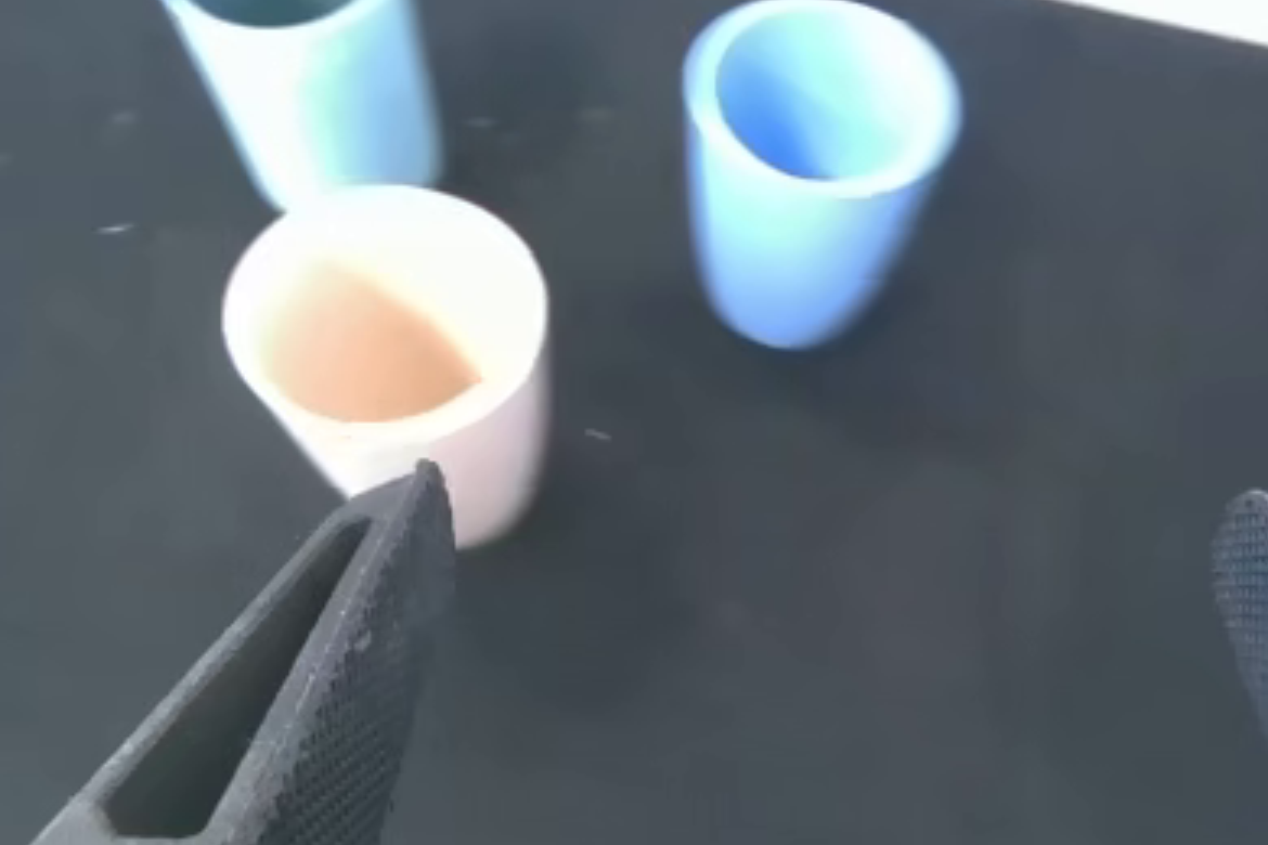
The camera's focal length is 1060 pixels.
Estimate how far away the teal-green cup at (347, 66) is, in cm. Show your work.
Real size ≈ 6.9 cm
Edges: (208, 89), (423, 55)
Apparent size = √((423 − 208)² + (89 − 55)²) = 218 px
Depth = focal length × real size ÷ apparent size = 1060 × 6.9 ÷ 218 = 33.6 cm
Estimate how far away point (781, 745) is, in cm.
34.5
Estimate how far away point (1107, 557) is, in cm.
38.6
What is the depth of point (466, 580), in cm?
35.4
